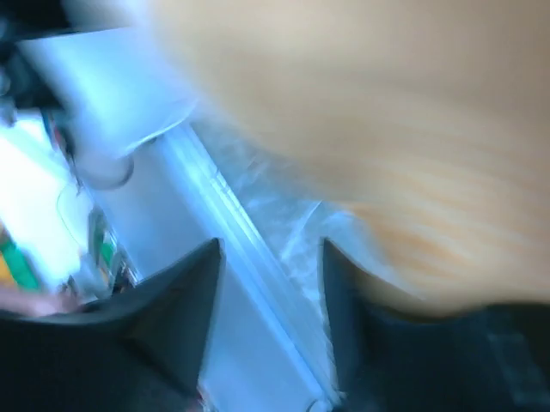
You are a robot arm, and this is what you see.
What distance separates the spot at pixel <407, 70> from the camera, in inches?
8.3 inches
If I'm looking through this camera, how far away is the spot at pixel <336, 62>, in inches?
9.6 inches
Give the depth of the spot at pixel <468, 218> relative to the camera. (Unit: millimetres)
214 millimetres
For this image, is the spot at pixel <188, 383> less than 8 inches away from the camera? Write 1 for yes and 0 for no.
1
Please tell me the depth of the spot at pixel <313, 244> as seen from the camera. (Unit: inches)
12.9 inches
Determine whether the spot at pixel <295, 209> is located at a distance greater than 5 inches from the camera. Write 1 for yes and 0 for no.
1
